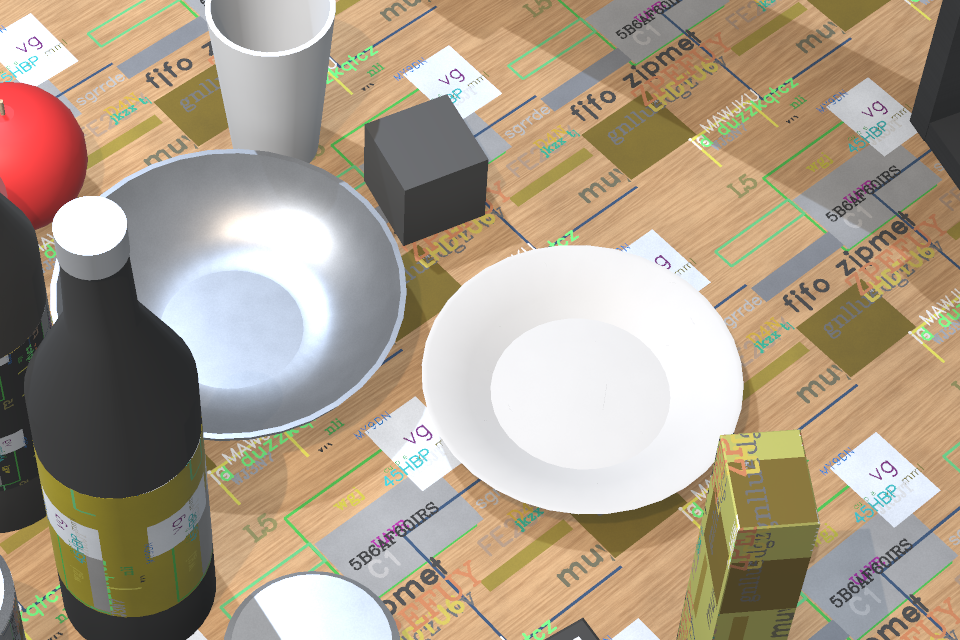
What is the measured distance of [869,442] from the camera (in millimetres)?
1378

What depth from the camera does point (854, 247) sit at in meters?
1.450

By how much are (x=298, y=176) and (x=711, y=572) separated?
14.11 inches

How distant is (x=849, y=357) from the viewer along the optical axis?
4.619ft

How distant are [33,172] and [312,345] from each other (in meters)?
0.171

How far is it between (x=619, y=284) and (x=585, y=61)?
0.549ft

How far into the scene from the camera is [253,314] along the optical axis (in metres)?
1.404

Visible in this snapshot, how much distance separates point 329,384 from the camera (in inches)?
53.87

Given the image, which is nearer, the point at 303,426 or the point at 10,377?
the point at 10,377

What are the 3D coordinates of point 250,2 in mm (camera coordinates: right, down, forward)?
(-123, -170, 1417)

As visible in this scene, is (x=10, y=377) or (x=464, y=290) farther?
(x=464, y=290)

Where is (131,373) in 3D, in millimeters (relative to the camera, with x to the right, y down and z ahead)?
(-148, 23, 1120)

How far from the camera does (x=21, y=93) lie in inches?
54.92

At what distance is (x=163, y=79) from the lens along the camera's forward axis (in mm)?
1498

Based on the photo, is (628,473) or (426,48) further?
(426,48)

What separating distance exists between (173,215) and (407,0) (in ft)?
0.701

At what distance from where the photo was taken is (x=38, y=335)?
4.014ft

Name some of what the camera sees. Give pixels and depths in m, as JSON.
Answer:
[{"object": "cup", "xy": [272, 83], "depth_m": 1.383}, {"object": "block", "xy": [425, 169], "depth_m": 1.406}]
